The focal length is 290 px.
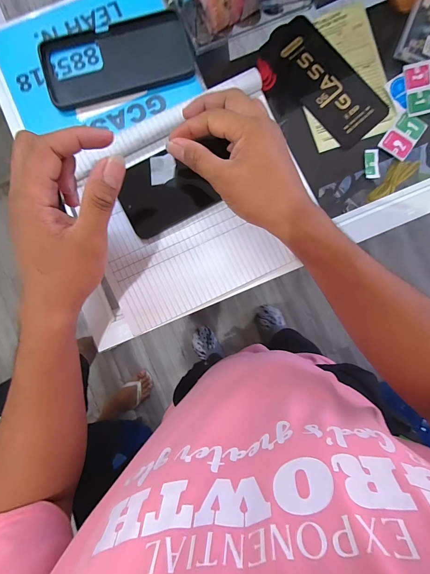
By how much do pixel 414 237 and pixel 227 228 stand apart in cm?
138.6

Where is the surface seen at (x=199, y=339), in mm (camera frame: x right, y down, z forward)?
(-71, 236, 1332)

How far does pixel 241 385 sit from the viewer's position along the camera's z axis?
0.329 metres

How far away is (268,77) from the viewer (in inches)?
13.45

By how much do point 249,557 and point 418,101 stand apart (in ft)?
1.488

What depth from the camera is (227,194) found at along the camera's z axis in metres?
0.256

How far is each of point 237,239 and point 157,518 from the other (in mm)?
257

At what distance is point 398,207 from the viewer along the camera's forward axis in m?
0.336

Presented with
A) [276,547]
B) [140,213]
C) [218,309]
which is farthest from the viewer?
[218,309]

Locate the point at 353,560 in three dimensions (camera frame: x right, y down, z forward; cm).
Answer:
(6.5, 12.9, 13.9)

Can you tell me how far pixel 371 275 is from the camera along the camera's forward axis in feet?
0.857

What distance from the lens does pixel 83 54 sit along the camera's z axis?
349mm

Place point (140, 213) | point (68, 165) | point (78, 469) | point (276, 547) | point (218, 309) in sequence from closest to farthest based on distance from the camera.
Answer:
point (276, 547)
point (68, 165)
point (78, 469)
point (140, 213)
point (218, 309)

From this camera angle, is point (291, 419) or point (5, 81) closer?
point (291, 419)

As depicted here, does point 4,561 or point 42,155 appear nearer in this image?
point 42,155

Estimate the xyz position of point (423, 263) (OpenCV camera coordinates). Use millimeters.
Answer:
(963, -108, 1362)

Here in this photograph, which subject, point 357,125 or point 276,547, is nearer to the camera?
point 276,547

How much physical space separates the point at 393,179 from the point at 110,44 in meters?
0.516

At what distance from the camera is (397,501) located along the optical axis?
16.0 centimetres

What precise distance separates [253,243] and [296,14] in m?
0.281

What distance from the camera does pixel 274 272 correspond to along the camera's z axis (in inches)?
13.13

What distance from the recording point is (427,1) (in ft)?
1.110

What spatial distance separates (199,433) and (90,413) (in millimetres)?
1235
